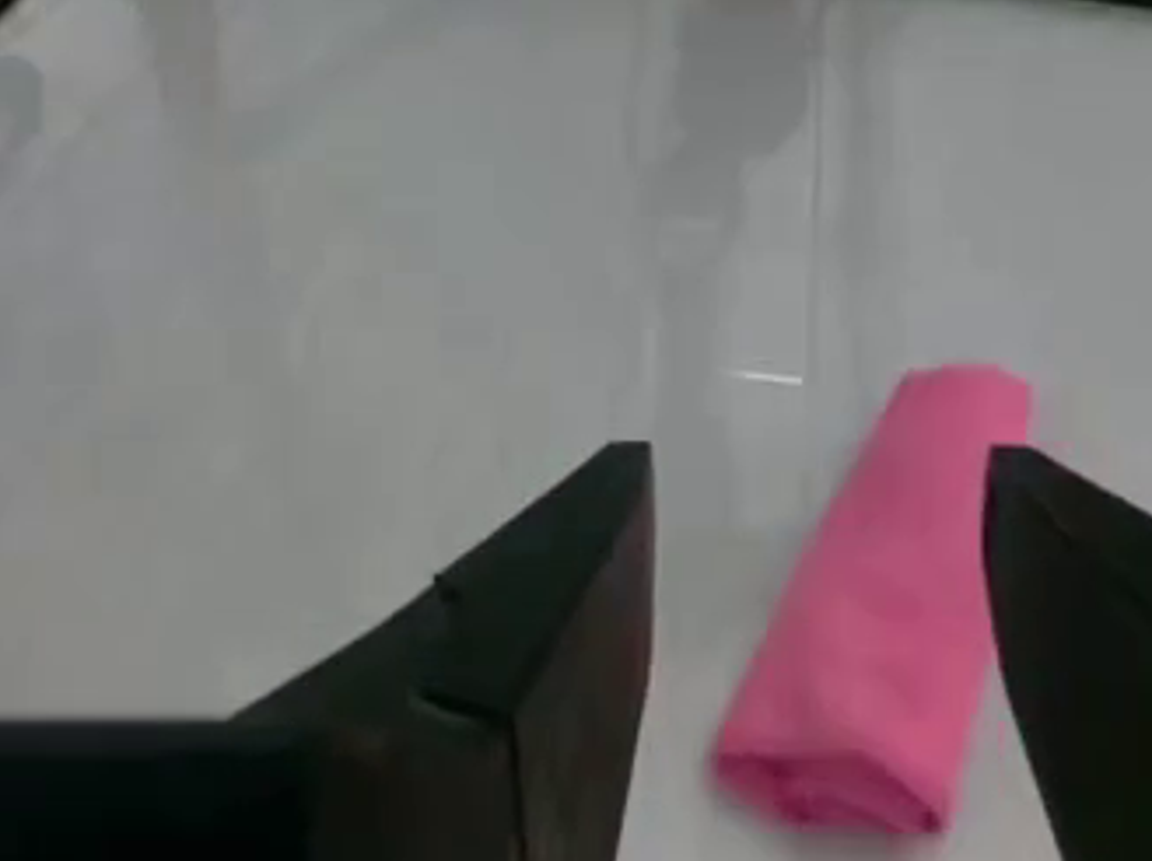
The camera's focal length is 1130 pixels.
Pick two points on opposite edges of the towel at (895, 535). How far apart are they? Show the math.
Actual span ~ 15.0 cm
Opposite edges: (822, 824), (938, 370)
Apparent span = sqrt((938 - 822)**2 + (824 - 370)**2) = 469 px
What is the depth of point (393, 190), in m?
0.489
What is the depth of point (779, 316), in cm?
47.1
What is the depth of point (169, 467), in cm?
38.3
